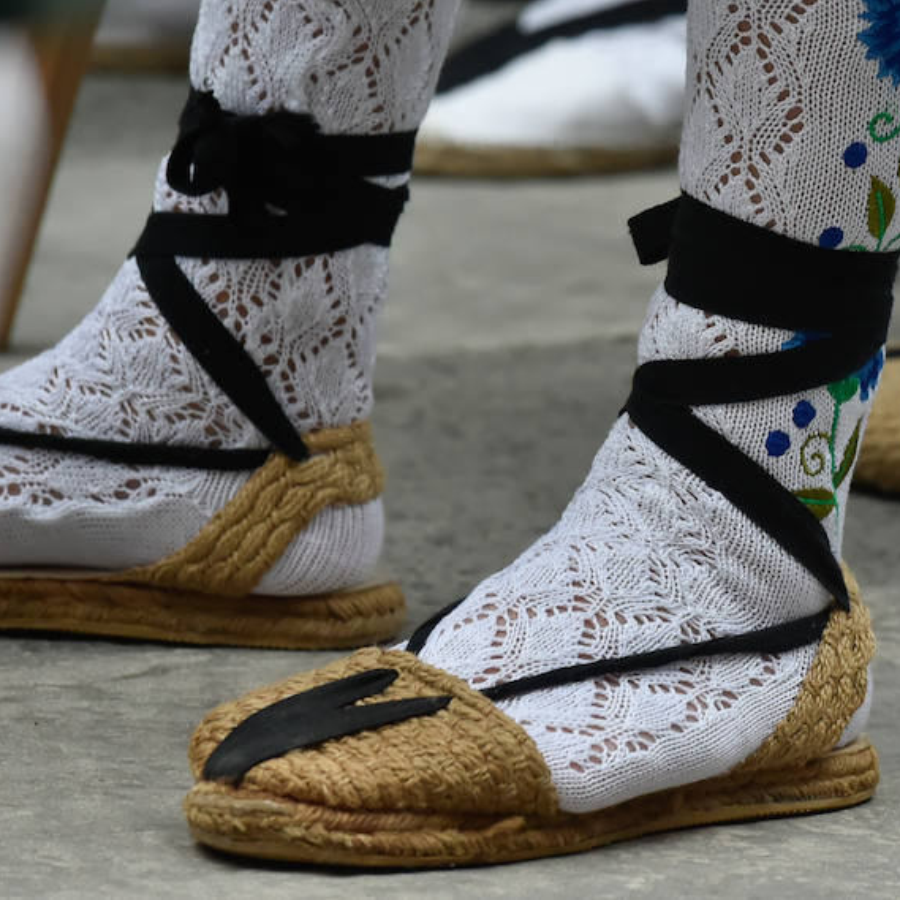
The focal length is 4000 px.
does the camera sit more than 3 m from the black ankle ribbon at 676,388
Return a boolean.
false
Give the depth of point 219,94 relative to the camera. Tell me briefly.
About 1.38 m from the camera.
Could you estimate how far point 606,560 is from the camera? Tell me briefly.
Maybe 1.29 m.
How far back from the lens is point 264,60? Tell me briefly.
Maybe 1.37 m.
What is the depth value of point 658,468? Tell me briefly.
That's 1.29 m.
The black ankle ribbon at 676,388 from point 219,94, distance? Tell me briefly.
Looks like 0.21 m.
